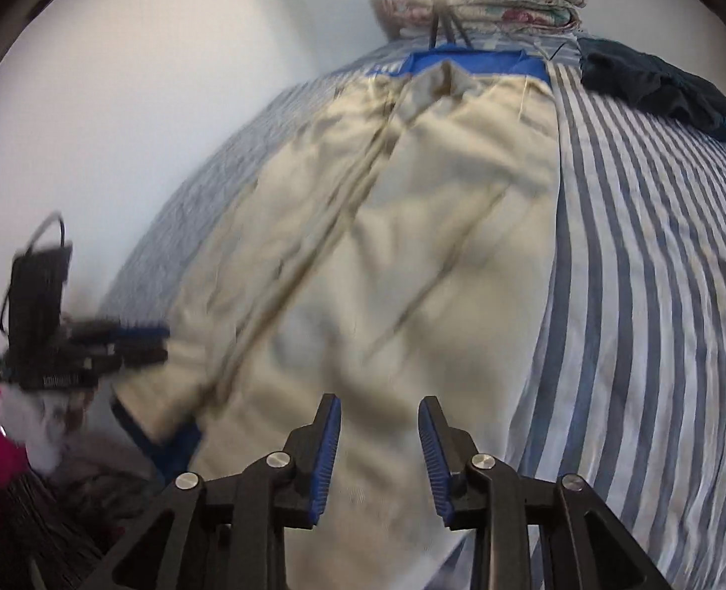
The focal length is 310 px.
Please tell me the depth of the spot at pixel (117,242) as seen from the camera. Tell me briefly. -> From where the picture was taken, the spot at pixel (117,242) is about 426 millimetres away.
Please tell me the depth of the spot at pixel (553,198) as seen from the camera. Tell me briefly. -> From where the picture was taken, the spot at pixel (553,198) is about 182 millimetres away.
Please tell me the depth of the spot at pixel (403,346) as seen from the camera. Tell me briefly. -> From where the picture was taken, the spot at pixel (403,346) is about 155 millimetres away.
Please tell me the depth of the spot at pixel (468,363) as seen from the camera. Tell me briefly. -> From where the picture was taken, the spot at pixel (468,363) is about 139 millimetres away.
